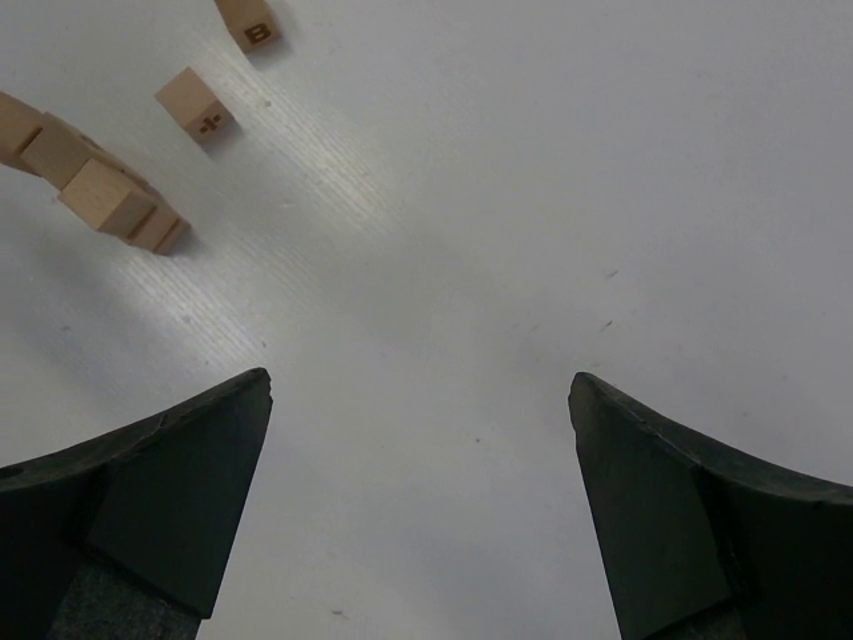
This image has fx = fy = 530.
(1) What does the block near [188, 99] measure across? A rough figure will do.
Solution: approximately 3 cm
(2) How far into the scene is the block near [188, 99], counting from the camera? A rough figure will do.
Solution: approximately 33 cm
